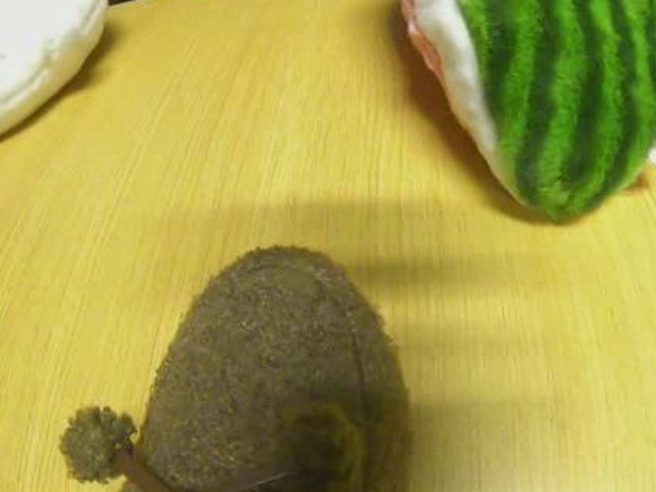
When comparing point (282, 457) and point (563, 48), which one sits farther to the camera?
point (563, 48)

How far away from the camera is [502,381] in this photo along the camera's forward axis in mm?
189

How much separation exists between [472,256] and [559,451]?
108 millimetres

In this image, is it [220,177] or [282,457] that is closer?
[282,457]

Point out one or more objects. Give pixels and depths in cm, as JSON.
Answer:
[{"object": "white cartoon-eyed plush pouch", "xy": [10, 56], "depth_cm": 29.5}, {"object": "green striped watermelon plush", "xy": [551, 47], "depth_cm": 18.9}]

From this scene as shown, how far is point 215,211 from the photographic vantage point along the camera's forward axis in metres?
0.261

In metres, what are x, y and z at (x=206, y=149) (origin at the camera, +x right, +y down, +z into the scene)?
(-0.072, -0.068, 0.295)

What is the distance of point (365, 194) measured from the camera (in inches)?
10.22

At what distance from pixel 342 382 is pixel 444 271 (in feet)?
0.344

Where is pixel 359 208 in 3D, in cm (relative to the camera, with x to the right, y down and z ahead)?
(1.6, -2.2, 25.4)

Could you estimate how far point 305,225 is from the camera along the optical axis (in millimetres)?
250

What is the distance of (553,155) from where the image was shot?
0.210 metres

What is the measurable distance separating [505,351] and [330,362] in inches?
3.63

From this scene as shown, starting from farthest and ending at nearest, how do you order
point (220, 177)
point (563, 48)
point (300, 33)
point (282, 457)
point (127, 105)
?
point (300, 33) > point (127, 105) > point (220, 177) > point (563, 48) > point (282, 457)

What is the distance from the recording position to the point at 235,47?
37.9 centimetres

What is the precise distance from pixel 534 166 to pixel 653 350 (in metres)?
0.110

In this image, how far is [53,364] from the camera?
0.211 meters

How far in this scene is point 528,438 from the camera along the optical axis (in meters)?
0.172
